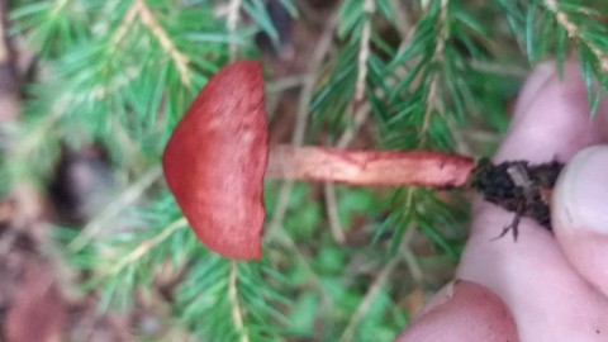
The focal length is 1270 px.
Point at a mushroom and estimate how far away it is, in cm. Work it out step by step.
Location: (243, 160)
Opposite edges: (162, 160), (469, 170)
Size in the image = √((469 - 162)² + (170 - 160)²) = 307 px
Actual size ≈ 5.4 cm
Depth = focal length × actual size / size in the image = 1270 × 5.4 / 307 = 22.3 cm
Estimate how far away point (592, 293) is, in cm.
23.0
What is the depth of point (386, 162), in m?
0.241
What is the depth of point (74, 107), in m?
0.276
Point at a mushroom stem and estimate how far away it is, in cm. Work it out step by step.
Location: (367, 167)
Opposite edges: (269, 162), (471, 170)
Size in the image = √((471 - 269)² + (170 - 162)²) = 202 px
Actual size ≈ 3.9 cm
Depth = focal length × actual size / size in the image = 1270 × 3.9 / 202 = 24.5 cm
